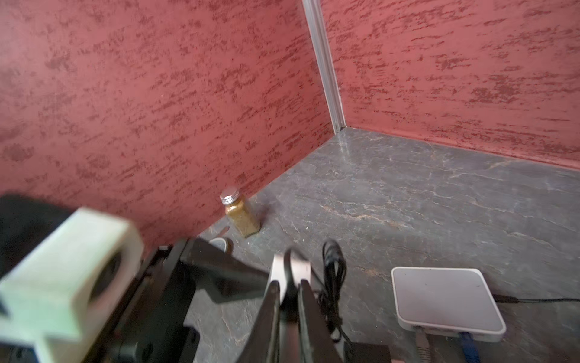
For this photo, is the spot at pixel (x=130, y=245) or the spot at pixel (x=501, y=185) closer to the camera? The spot at pixel (x=130, y=245).
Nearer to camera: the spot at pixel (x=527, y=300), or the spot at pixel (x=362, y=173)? The spot at pixel (x=527, y=300).
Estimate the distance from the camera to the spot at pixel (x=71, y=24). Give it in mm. 390 mm.
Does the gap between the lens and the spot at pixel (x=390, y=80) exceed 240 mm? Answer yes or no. Yes.
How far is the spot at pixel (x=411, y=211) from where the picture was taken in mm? 385 mm.
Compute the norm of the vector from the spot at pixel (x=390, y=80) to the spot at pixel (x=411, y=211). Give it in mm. 339 mm.
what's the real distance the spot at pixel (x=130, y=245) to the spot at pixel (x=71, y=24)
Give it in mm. 550 mm.
